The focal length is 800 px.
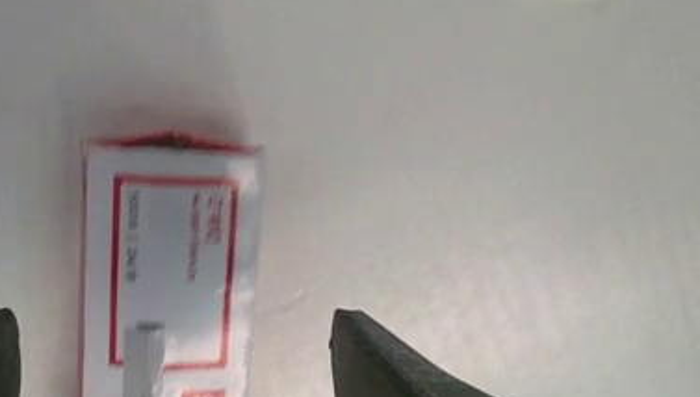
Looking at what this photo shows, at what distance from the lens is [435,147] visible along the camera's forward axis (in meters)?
0.20

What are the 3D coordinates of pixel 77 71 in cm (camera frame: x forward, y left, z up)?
(16.8, 5.9, 2.8)

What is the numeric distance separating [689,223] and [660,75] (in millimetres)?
38

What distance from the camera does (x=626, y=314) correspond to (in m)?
0.22

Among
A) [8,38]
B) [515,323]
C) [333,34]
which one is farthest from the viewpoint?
[515,323]

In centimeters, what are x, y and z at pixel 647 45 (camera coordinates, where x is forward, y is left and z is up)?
(20.5, -6.7, 3.5)

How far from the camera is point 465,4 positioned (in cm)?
19.0

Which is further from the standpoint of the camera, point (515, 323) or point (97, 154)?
point (515, 323)

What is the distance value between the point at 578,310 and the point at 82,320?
0.12 metres

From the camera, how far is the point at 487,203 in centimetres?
20.1

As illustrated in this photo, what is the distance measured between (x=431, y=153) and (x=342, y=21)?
0.04 meters

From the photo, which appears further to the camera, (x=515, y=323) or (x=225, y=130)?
(x=515, y=323)

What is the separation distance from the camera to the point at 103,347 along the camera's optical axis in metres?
0.17

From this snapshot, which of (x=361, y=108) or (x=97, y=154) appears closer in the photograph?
(x=97, y=154)

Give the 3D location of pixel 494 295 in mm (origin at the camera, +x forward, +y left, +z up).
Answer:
(206, -34, -24)

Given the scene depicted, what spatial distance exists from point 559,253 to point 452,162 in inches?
1.45

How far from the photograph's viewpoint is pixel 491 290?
0.675ft

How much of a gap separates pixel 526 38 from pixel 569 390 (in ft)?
0.29

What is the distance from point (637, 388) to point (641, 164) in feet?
0.19

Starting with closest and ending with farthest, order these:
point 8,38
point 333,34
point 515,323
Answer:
point 8,38, point 333,34, point 515,323

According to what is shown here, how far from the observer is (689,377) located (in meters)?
0.23

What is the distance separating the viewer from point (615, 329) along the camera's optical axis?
21.7 cm

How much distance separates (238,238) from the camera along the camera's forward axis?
0.18 meters
